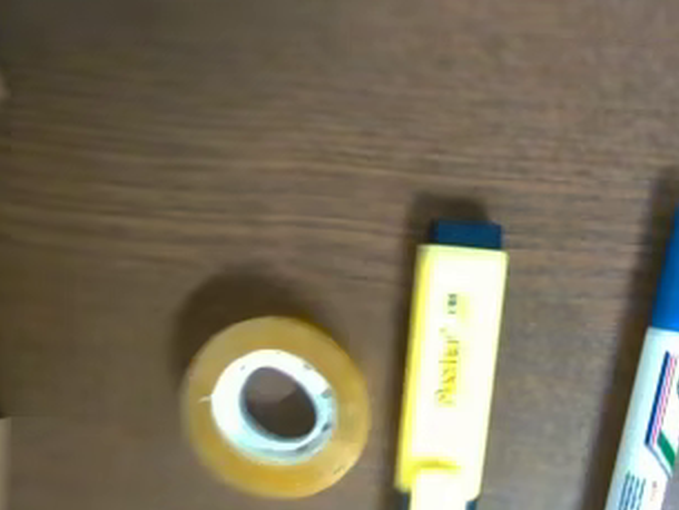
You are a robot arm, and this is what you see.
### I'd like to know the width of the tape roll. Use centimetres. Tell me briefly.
The tape roll is roughly 5.7 centimeters across.

